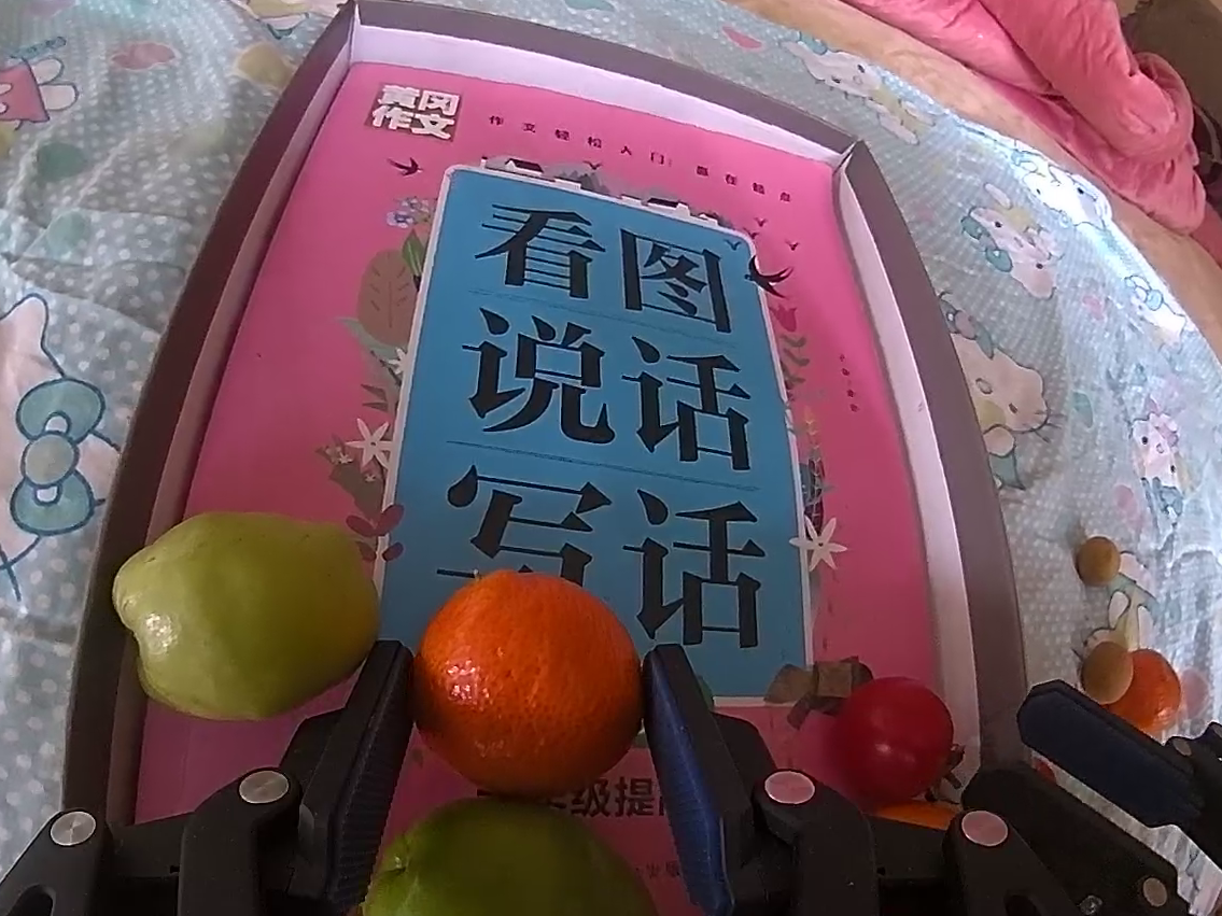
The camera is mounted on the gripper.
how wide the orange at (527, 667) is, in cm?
My estimate is 3.8 centimetres.

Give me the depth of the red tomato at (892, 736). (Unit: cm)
Looks like 13.4 centimetres.

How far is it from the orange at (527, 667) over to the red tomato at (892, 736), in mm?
It comes to 97 millimetres.

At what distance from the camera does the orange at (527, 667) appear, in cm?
Depth: 10.2 centimetres.

